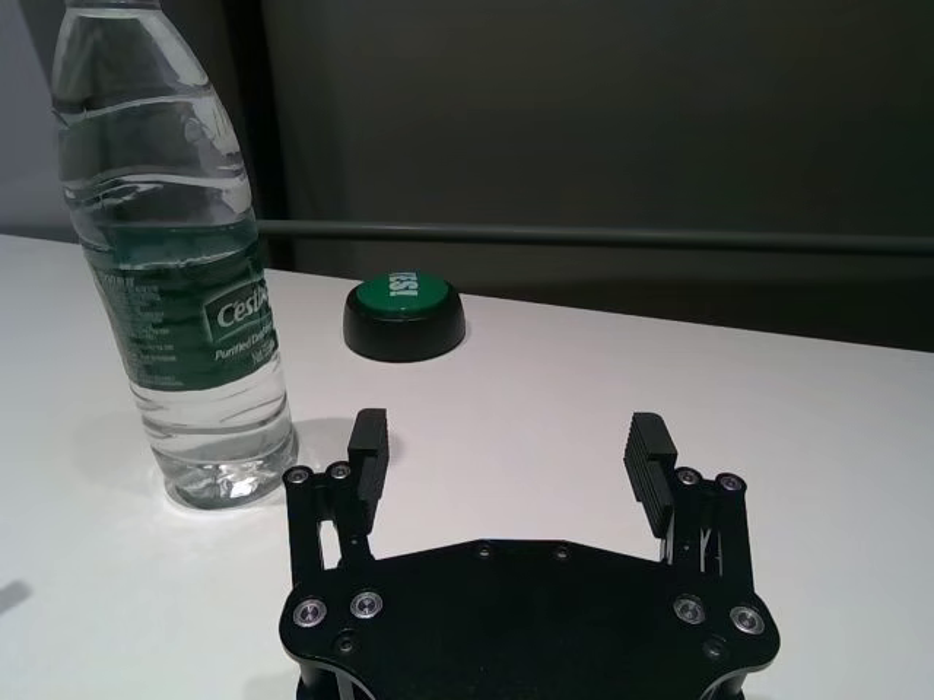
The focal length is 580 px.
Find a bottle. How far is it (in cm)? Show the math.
Pixel: (151, 161)
Edges: (90, 270), (254, 223)
Apparent size = √((254 - 90)² + (270 - 223)²) = 171 px
Actual size ≈ 6.1 cm
Distance from the camera = focal length × actual size / apparent size = 580 × 6.1 / 171 = 20.7 cm
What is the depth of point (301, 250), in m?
1.024
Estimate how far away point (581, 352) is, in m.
0.399
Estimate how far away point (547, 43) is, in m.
0.788
